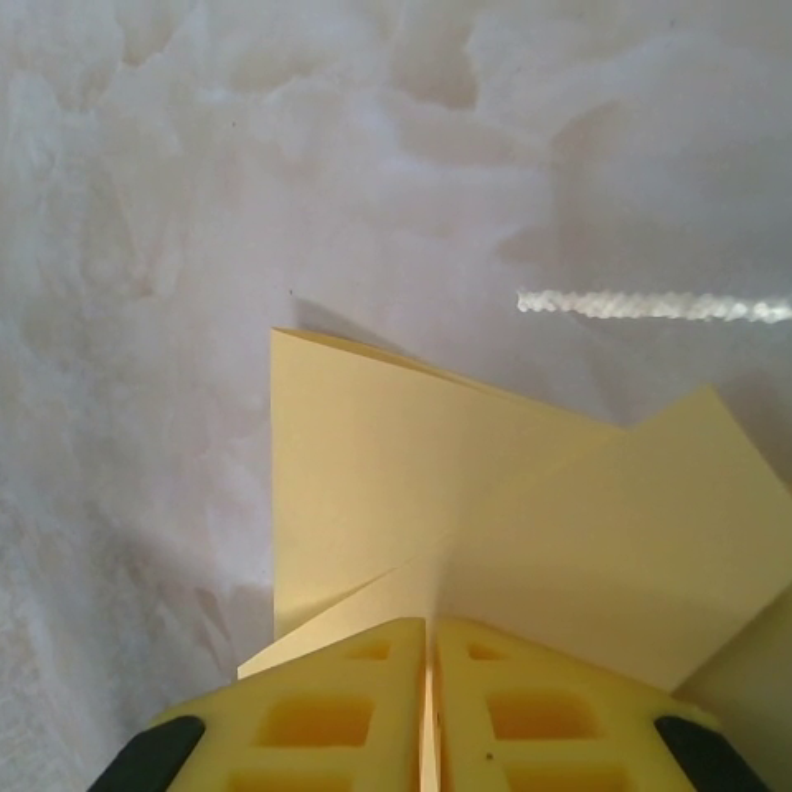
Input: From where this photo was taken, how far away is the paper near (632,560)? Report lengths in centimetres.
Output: 7.0 cm
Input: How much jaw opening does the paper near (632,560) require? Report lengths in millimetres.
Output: 25 mm
